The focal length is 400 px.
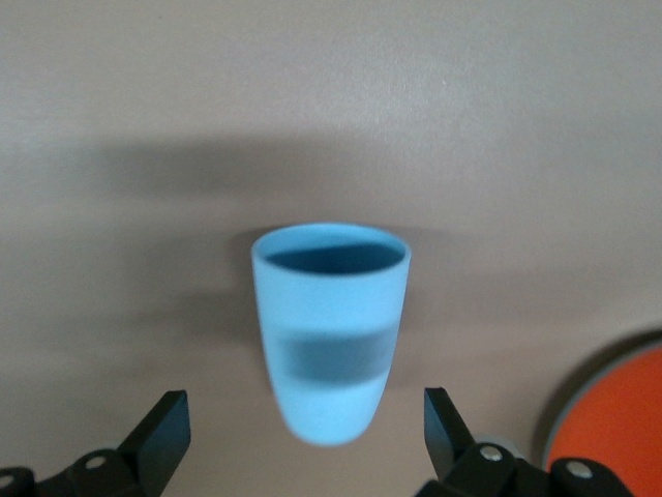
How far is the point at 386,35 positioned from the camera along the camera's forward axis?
0.205 metres

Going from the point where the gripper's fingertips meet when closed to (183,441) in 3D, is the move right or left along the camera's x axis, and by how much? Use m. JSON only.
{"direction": "left", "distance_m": 0.044}

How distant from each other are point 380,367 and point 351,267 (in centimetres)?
5.9

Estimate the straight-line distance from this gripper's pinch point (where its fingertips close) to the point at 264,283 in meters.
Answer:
0.062

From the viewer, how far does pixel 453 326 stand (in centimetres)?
24.9

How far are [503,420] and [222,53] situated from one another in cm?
28.3

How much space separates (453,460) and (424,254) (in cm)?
13.8

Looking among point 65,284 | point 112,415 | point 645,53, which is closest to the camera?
point 645,53

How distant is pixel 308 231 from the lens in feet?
0.760

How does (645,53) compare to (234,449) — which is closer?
(645,53)

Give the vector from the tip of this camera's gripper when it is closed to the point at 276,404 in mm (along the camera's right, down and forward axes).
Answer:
(-26, 41, 98)

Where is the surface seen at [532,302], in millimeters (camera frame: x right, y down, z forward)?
(123, 33, 246)

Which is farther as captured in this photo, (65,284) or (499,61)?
(65,284)

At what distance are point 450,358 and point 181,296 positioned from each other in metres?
0.172

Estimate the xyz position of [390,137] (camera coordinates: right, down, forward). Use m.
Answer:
(0.031, -0.062, 0.219)

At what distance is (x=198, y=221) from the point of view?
0.751 feet

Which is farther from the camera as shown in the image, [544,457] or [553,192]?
[544,457]

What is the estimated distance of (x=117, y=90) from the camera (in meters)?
0.209

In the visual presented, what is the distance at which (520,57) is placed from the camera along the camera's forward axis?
0.209 meters

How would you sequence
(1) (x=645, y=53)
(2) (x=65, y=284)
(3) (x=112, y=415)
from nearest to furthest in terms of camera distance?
(1) (x=645, y=53) < (2) (x=65, y=284) < (3) (x=112, y=415)

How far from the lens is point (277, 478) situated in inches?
10.90

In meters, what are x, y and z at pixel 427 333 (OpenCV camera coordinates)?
(0.059, 0.052, 0.250)

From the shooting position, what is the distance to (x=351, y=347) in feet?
0.647

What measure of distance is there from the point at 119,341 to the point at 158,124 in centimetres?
13.4

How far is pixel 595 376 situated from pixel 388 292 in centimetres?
17.0

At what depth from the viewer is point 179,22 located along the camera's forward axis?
0.659ft

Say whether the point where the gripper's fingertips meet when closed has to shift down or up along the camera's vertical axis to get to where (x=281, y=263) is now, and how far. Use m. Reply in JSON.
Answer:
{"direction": "up", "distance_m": 0.052}
